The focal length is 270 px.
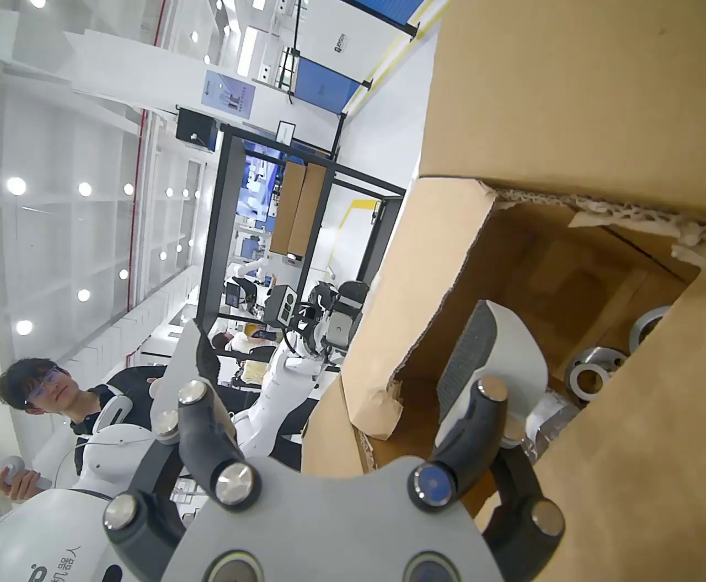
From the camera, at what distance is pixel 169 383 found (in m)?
0.090

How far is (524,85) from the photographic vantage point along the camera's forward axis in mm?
123

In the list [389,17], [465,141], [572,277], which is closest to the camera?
[465,141]

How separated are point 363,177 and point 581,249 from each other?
0.697 m

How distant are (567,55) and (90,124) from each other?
18.161 ft

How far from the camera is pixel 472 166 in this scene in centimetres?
16.1

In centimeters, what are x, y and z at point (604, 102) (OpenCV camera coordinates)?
(9.4, -6.8, 8.8)

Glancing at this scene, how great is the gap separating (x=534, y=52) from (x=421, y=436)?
296 mm

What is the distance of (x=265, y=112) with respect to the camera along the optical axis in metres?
3.299

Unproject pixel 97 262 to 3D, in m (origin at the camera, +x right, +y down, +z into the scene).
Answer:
(-4.085, -0.443, 4.266)

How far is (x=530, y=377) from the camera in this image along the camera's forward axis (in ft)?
0.258

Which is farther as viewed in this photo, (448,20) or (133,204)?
(133,204)

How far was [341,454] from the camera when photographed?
25.3 cm

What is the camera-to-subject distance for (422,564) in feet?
0.154

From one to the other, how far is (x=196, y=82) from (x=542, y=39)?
4.234m

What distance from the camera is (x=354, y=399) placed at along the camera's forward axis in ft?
0.856

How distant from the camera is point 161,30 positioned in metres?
3.622

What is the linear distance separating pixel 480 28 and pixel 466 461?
0.733 feet

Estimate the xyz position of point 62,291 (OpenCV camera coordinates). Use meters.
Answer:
(-4.118, 0.027, 3.698)

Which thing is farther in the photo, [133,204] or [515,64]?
[133,204]

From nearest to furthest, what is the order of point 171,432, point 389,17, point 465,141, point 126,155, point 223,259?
point 171,432 < point 465,141 < point 223,259 < point 389,17 < point 126,155

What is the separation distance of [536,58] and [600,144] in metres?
0.060
